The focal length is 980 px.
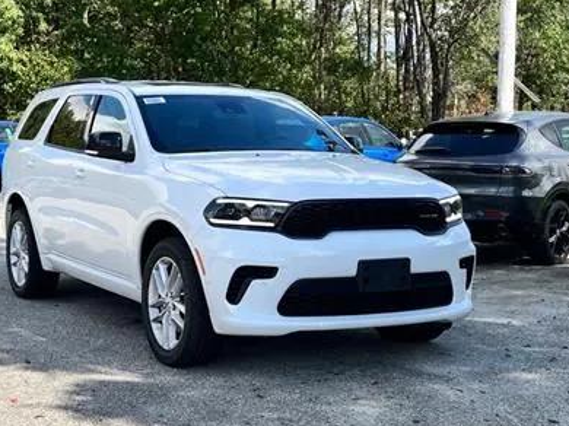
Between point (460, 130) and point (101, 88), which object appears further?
point (460, 130)

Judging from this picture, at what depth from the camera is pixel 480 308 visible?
327 inches

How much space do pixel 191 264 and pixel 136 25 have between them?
28.9 m

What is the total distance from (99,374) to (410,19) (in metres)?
31.6

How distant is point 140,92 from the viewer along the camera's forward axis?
23.8 ft

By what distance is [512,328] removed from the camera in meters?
7.48

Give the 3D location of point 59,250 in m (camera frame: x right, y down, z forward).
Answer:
(-1.87, 0.31, 8.04)

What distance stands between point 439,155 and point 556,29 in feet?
98.7

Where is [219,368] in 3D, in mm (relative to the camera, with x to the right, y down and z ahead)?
(-416, 995, 6243)

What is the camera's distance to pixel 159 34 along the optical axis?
3362 cm

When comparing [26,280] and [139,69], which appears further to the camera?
[139,69]

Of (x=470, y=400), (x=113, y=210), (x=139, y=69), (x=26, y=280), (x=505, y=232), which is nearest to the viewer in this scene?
(x=470, y=400)

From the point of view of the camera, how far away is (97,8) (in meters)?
35.1

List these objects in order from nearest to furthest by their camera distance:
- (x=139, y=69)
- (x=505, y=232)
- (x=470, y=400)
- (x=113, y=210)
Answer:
(x=470, y=400) < (x=113, y=210) < (x=505, y=232) < (x=139, y=69)

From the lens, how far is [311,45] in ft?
123

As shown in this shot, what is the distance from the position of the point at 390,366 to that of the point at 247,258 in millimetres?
1302

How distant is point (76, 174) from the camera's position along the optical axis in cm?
758

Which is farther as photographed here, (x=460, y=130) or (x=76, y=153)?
(x=460, y=130)

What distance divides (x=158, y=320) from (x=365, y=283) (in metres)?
1.48

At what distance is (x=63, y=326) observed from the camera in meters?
7.63

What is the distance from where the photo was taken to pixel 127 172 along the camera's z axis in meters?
6.76

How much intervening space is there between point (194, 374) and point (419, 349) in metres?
1.64

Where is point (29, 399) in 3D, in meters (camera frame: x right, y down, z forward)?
(-1.48, 1.09, 5.65)
